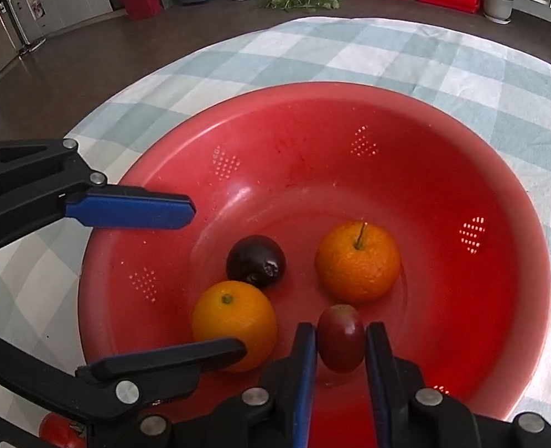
Input: whether the surface at x=531, y=294 is farther from the viewer than the surface at x=91, y=79
Answer yes or no.
Output: No.
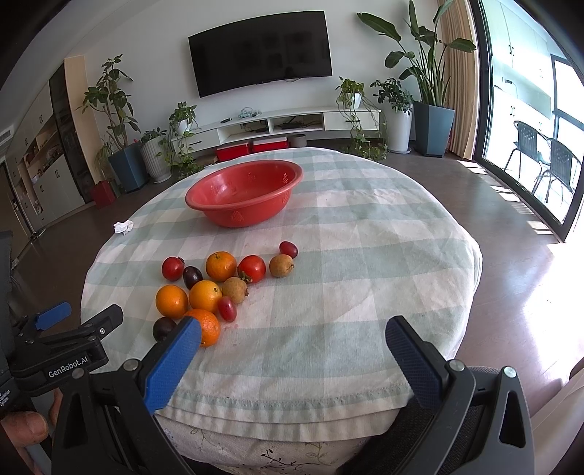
Input: whether the surface at x=257, y=112 is farther from the viewer than the surface at x=400, y=116
Answer yes or no.
Output: Yes.
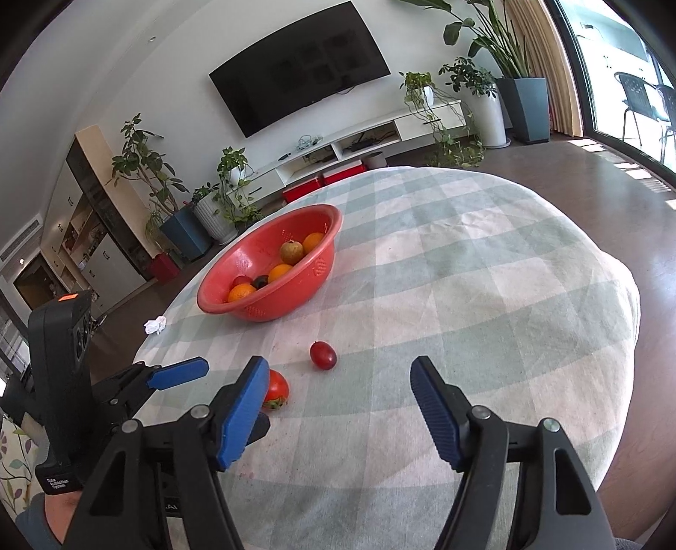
Input: whether the surface at x=192, y=97 is farther from the viewer than the surface at x=520, y=433
Answer yes or no.
Output: Yes.
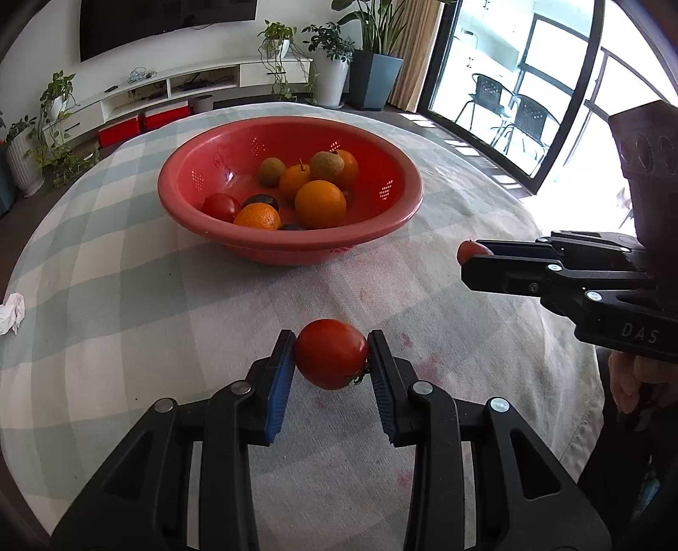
Input: whether the surface at x=409, y=410 is farther from the viewer than the surface at x=537, y=385
Answer yes or no.
Output: No.
